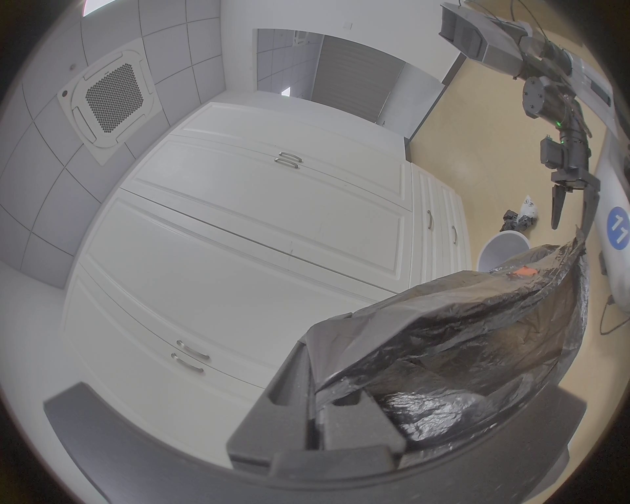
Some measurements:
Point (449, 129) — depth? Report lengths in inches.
Maybe 44.0 in.

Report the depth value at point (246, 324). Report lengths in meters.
The camera is 0.436 m from point (246, 324).

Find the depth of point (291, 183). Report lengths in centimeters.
Somewhere near 63.2 cm.

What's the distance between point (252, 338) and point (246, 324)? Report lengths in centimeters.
That's roughly 4.2 cm.

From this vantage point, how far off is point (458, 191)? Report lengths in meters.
Point (458, 191) sits about 0.934 m away.

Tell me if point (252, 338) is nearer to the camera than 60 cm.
Yes

